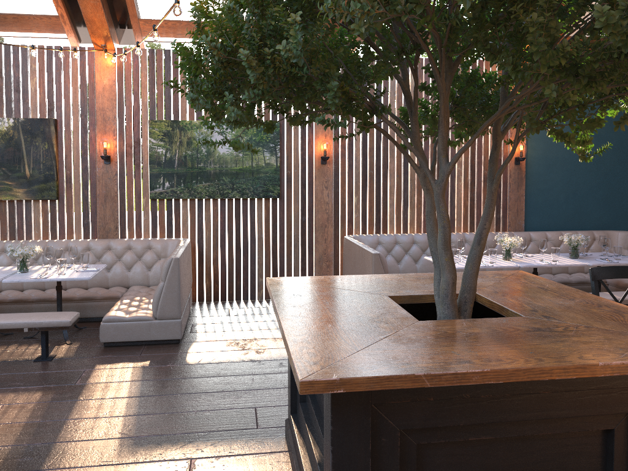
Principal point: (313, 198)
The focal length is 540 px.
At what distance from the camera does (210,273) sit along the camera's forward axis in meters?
7.05

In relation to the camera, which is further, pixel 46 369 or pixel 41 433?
pixel 46 369

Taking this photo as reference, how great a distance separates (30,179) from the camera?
6601mm

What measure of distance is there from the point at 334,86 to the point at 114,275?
5.13m

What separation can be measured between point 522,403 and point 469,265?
81 centimetres

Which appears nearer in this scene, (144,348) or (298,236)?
(144,348)

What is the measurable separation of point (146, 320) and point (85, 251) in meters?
1.86

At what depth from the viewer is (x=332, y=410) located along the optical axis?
1.92m

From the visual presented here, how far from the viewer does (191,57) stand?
246 cm

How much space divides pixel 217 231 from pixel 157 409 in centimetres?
337

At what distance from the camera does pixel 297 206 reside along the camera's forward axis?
718 centimetres

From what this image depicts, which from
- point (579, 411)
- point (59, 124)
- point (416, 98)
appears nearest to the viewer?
point (579, 411)

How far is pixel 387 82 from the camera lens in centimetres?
728

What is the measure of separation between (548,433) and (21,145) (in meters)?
6.48

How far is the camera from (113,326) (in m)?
5.20

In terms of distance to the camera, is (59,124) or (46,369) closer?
(46,369)

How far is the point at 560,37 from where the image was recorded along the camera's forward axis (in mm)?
2071

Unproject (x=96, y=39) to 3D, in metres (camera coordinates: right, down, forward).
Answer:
(-2.62, -1.92, 6.55)

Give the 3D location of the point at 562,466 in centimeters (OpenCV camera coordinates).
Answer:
(101, 108, 220)

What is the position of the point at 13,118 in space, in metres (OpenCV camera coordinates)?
(-3.62, -0.97, 6.54)

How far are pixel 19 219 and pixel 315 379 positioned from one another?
20.0 feet

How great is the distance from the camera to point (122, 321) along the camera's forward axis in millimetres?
5218

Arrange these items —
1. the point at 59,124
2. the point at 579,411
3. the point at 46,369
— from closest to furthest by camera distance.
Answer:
the point at 579,411 < the point at 46,369 < the point at 59,124
